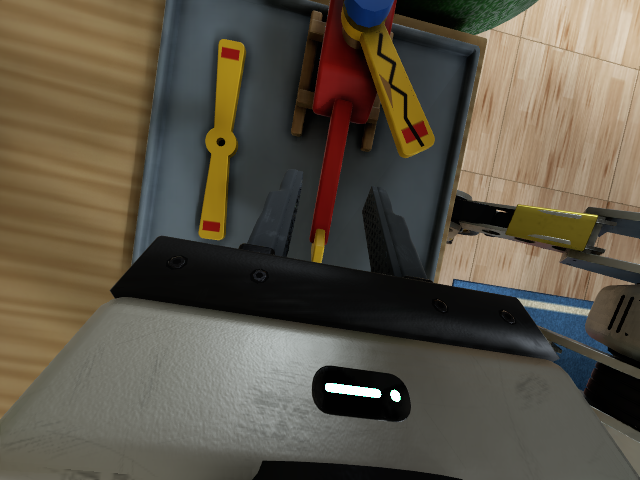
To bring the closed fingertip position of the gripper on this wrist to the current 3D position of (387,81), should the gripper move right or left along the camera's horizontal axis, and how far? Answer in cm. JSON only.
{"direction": "right", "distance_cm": 3.9}

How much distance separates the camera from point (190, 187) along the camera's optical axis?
0.841 ft

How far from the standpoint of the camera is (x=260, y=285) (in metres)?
0.058

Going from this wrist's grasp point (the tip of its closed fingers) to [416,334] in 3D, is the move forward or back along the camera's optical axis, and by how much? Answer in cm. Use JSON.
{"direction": "back", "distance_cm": 9.2}

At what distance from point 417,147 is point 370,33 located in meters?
0.085

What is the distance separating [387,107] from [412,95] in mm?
20

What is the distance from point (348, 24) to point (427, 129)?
9.1 cm

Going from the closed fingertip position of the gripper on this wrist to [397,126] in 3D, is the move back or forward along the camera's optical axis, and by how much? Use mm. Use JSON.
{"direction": "forward", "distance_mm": 20}

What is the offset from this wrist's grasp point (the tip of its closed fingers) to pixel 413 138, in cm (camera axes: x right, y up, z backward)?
(5.9, 4.4, -2.1)

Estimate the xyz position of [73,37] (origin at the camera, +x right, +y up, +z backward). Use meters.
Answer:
(-0.258, 0.212, -0.244)

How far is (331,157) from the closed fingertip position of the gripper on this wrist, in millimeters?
62

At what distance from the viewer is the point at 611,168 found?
1.098 metres

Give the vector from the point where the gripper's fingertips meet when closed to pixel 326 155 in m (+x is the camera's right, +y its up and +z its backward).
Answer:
(-0.004, 0.041, -0.048)

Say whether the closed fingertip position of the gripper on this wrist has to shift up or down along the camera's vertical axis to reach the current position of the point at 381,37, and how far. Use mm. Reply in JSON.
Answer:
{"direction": "up", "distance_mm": 112}

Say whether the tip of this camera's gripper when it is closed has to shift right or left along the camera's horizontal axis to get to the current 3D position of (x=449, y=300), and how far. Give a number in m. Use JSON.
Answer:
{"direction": "right", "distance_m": 0.028}

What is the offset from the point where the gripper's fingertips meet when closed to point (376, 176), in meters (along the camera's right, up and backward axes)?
(0.057, 0.044, -0.124)

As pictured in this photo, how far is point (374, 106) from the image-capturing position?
0.257 metres

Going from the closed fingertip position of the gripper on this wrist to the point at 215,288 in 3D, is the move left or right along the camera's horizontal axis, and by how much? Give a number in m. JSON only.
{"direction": "left", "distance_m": 0.034}

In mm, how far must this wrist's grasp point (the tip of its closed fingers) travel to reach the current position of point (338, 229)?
126

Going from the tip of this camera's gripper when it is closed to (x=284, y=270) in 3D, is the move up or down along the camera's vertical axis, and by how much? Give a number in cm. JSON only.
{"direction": "down", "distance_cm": 3.9}
